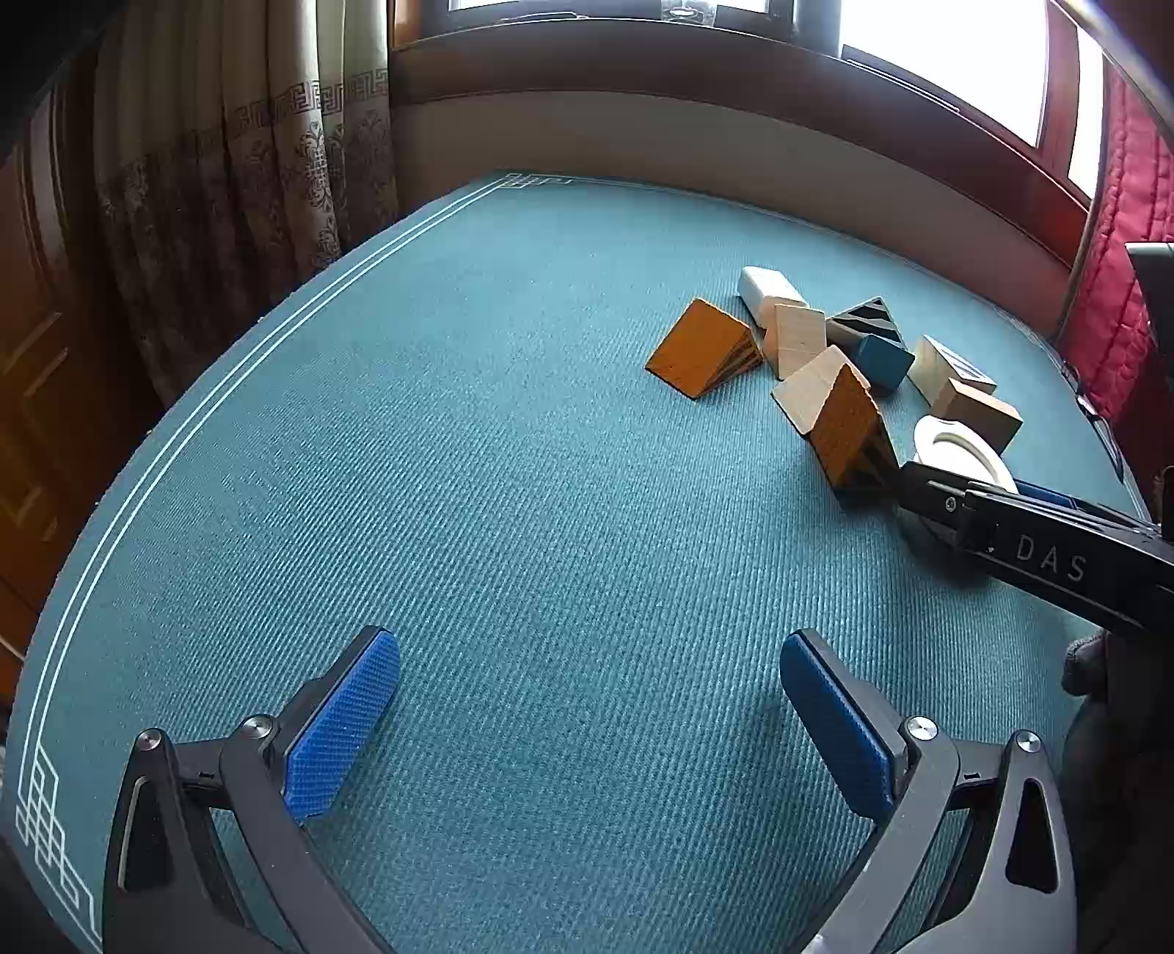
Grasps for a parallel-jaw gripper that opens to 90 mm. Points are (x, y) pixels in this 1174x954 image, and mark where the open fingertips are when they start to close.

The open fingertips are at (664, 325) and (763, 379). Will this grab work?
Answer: Yes

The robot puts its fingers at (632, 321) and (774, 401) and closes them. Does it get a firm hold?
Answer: Yes

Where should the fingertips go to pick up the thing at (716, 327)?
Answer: [[668, 325], [756, 381]]

